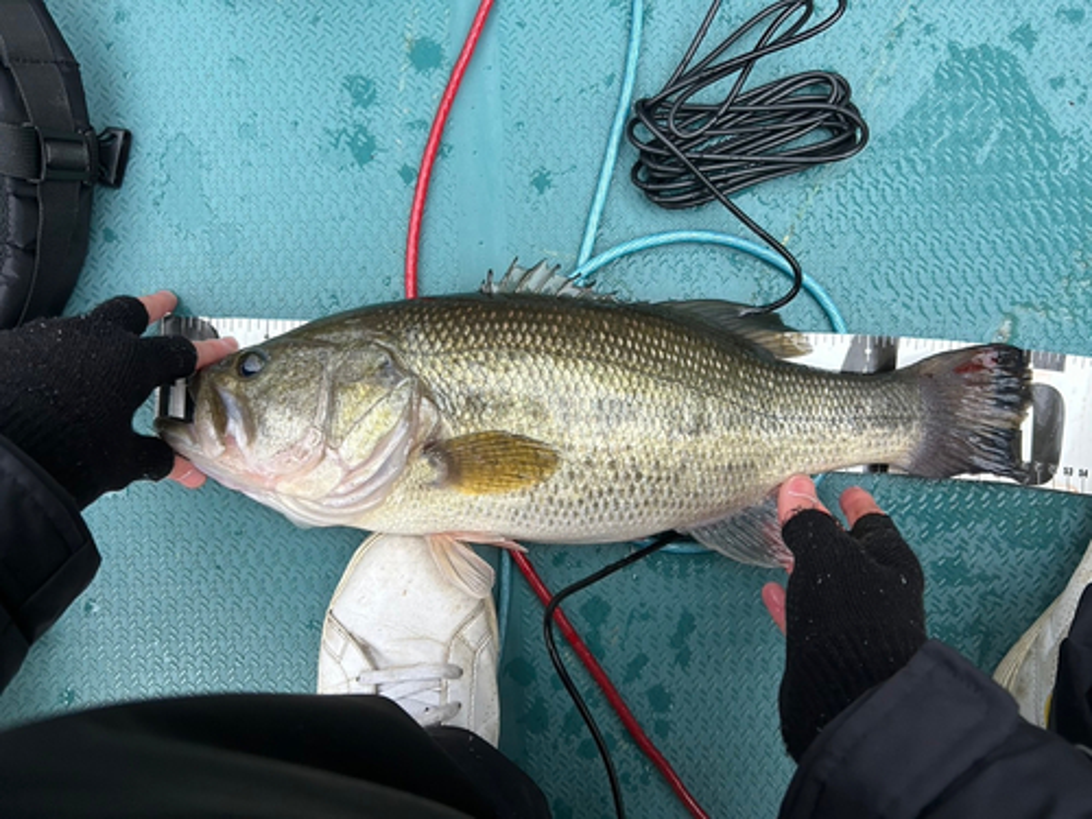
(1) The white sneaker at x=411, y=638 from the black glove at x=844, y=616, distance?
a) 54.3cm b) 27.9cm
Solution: b
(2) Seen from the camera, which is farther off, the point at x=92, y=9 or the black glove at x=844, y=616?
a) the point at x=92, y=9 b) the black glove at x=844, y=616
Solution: a
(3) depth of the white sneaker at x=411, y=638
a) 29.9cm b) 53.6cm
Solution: b
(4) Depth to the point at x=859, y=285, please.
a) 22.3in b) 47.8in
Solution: a
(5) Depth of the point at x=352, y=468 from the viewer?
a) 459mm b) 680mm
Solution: a
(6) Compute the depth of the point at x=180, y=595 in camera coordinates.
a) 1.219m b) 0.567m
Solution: b
